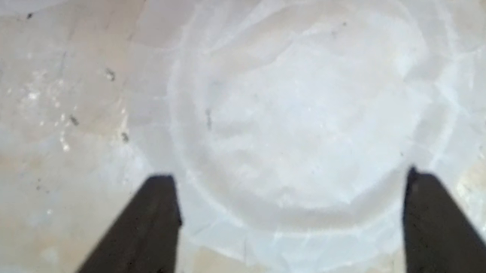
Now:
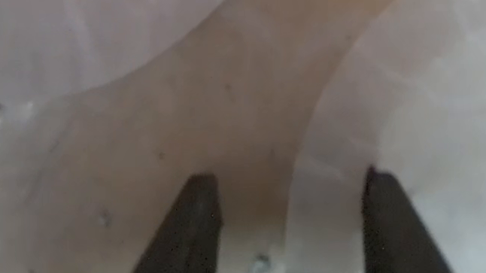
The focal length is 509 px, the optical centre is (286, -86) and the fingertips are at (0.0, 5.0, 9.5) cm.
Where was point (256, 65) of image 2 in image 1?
out of view
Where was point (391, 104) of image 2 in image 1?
out of view
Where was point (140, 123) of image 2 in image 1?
[121, 11]
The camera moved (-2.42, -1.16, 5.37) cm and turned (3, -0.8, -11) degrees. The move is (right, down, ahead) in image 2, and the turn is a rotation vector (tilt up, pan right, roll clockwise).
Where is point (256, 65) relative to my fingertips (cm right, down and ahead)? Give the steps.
In image 1: out of view, so can't triangulate
Depth by eye ~ 9.6 cm
Right of the camera = (x - centre x) * depth / focal length = (256 - 286) * 9.6 / 509 = -0.6 cm
Down from the camera = (y - centre y) * depth / focal length = (65 - (-86)) * 9.6 / 509 = 2.8 cm
From the fingertips = (right, down, depth) - fingertips = (-0.6, 2.8, 9.6) - (0.0, 5.0, 9.5) = (-0.6, -2.2, 0.1) cm
Would the fingertips close on that exact spot? no
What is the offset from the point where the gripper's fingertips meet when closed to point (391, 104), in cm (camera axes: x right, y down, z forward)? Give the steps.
In image 1: out of view, so can't triangulate
Depth by eye ~ 10.0 cm
Right of the camera ~ 2.1 cm
Down from the camera ~ 3.5 cm
From the fingertips = (right, down, depth) - fingertips = (2.1, 3.5, 10.0) - (0.0, 5.0, 9.5) = (2.1, -1.5, 0.5) cm
Would the fingertips close on that exact spot? maybe
